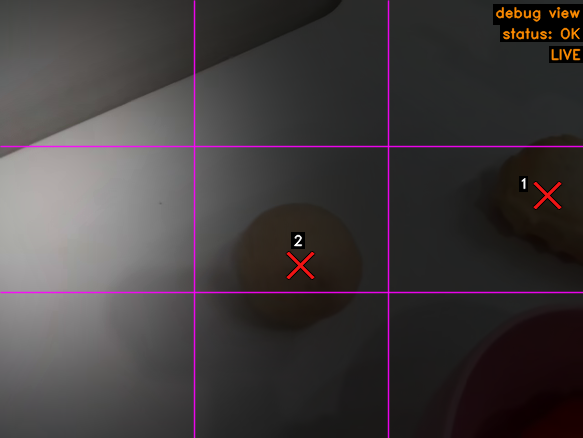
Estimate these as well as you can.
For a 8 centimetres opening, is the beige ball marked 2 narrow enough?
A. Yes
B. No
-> A
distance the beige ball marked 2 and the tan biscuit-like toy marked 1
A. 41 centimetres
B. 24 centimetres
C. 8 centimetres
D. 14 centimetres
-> D
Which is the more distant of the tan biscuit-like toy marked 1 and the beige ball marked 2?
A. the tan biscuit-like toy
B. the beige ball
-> A
